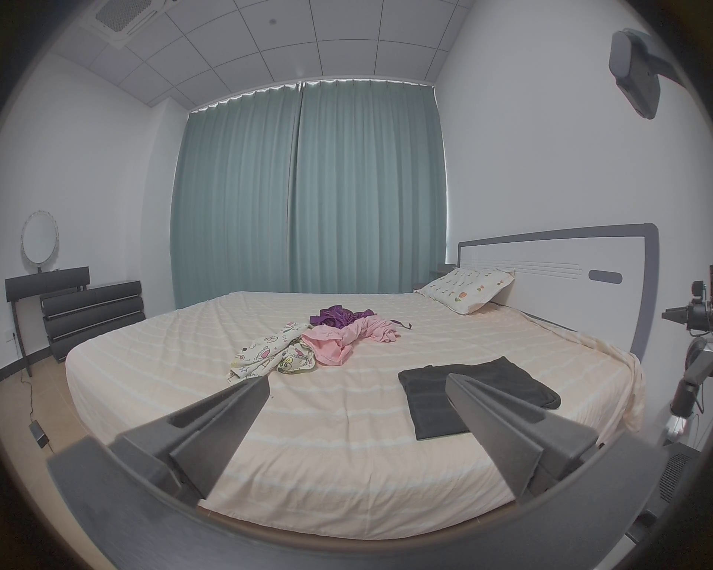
Judging by eye, point <479, 128> is 1.08m from the camera.
Between point <326, 172> and point <479, 128>, the distance is 1.46m.
In this image, the depth of point <436, 267> is roughly 1.98m.
Going straight from point <436, 267> to point <248, 440> covers 2.08m.
In camera coordinates, point <241, 213> has a depth of 1.81m.
In camera coordinates, point <345, 410> has a depth of 0.34m.
